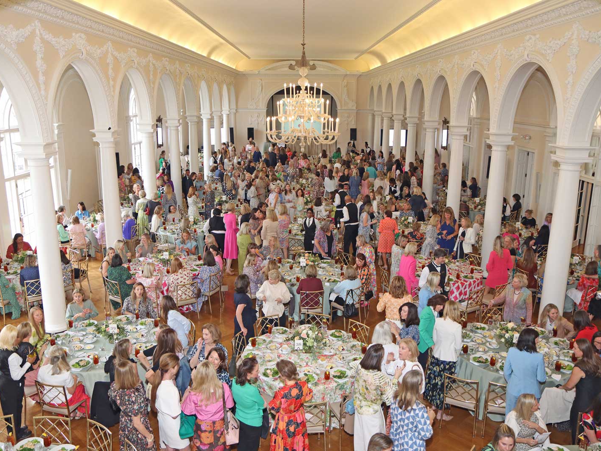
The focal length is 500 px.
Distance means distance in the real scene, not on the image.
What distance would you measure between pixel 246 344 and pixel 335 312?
8.54ft

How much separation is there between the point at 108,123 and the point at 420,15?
8.01 meters

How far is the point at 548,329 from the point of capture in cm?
707

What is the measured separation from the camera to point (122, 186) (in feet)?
51.4

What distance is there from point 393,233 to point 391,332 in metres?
5.62

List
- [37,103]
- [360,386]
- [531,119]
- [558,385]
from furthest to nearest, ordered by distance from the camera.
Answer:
[531,119] > [37,103] > [558,385] > [360,386]

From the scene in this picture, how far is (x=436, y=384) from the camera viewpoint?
6.21 meters

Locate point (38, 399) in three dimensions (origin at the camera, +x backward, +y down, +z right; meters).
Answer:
(-6.24, 2.20, -3.31)

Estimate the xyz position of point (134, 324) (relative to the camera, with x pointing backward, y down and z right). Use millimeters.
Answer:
(-7157, 1425, -2388)

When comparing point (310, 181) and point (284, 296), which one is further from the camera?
point (310, 181)

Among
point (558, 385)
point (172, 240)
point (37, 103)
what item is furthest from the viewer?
point (172, 240)

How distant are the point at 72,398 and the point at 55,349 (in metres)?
0.63

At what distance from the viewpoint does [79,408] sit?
607 cm

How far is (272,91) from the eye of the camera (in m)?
28.0

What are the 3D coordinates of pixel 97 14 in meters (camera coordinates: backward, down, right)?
(-8.87, -3.77, -3.63)

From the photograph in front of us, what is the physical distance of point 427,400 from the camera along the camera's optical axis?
6.46 m

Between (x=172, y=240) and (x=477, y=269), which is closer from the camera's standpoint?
(x=477, y=269)

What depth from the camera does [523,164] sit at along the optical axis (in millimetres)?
15575

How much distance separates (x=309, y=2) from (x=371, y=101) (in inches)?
654

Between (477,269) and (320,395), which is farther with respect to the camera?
(477,269)

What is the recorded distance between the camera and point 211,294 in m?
9.73

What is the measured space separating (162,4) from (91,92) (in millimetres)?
2681

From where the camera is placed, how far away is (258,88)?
27.9m
